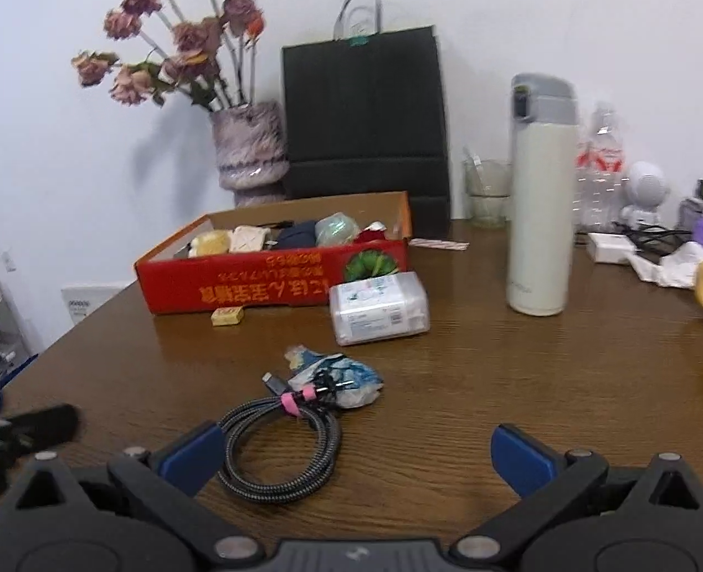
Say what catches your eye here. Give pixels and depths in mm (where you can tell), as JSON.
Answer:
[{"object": "crumpled blue-and-white wrapper", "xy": [341, 376], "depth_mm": 299}, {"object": "small yellow packet", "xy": [229, 315], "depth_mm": 427}, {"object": "red box", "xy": [275, 273], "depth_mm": 423}, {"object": "tall cream flask", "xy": [540, 206], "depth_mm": 333}, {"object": "wrapped tissue pack", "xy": [379, 309], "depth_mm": 346}, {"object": "pink tie", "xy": [289, 405]}]

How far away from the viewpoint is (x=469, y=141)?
2.124 feet

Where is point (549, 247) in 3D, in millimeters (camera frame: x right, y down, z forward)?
(179, -39, 345)

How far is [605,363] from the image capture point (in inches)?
11.66

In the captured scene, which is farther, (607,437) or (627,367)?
(627,367)

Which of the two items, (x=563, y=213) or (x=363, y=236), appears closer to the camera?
(x=563, y=213)

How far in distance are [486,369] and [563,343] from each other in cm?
8.5

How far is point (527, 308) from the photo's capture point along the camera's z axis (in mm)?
376

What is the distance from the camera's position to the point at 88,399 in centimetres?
32.8

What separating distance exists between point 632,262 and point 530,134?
0.853 ft

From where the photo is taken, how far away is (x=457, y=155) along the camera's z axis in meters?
0.67

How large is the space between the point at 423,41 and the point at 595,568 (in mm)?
597

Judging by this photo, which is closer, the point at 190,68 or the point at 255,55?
the point at 190,68

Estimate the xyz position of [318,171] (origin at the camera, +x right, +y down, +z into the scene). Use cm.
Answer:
(-5.1, -18.0, 63.2)

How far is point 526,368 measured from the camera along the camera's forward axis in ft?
1.01

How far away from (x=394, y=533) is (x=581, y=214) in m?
0.61

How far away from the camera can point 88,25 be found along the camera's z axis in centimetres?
72.6

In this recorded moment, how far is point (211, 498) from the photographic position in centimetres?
22.3
